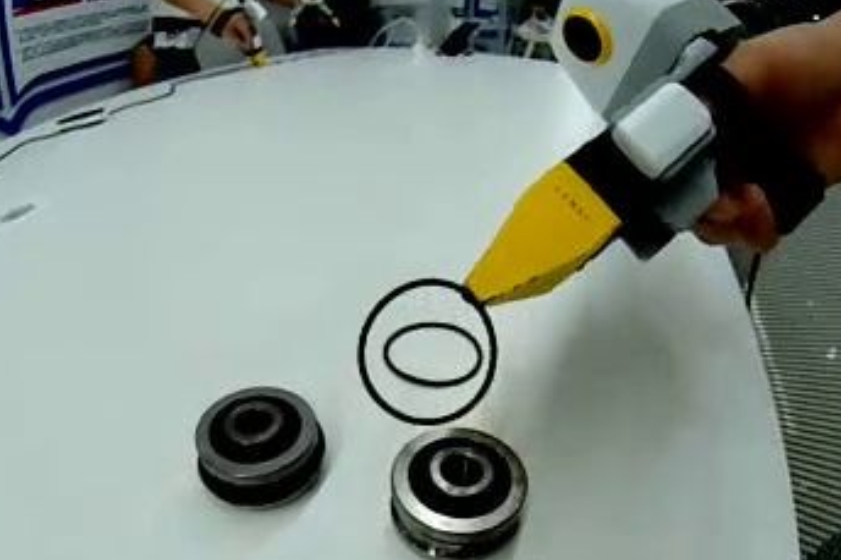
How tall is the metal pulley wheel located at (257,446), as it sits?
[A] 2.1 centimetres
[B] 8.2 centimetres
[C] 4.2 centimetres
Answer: [A] 2.1 centimetres
